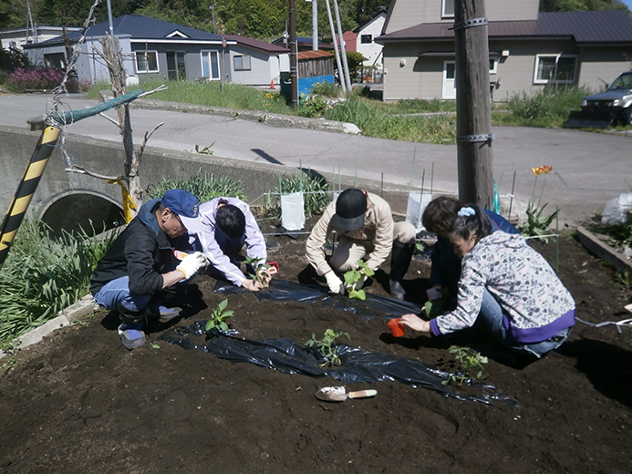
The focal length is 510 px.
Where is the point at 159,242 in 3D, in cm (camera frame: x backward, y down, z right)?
(-360, 4, -111)

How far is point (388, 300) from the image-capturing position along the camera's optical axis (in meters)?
4.22

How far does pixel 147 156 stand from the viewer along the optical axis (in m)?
7.35

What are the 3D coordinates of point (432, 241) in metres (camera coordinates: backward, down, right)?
(-5.30, 0.04, 1.22)

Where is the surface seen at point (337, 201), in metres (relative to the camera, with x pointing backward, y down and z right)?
(-4.08, -0.28, 0.18)

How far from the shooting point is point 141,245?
11.4ft

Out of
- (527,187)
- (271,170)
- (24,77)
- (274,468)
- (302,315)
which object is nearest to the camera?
(274,468)

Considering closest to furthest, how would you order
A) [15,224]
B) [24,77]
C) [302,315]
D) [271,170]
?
[15,224] < [302,315] < [271,170] < [24,77]

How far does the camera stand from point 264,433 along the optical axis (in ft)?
8.96

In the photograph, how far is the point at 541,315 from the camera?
307 centimetres

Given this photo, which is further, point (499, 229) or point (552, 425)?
point (499, 229)

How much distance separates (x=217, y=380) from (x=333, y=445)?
927 millimetres

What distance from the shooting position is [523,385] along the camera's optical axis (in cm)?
310

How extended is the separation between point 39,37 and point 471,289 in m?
46.2

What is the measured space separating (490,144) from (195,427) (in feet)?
9.77

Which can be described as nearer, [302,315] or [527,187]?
[302,315]

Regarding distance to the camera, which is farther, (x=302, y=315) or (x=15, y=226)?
(x=302, y=315)

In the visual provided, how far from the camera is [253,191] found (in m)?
6.73

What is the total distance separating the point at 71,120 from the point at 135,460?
2.34 meters

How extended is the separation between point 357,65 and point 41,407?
134 feet

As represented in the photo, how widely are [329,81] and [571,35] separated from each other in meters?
10.6

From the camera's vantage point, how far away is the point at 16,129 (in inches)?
367

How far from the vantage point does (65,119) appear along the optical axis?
3.28 metres
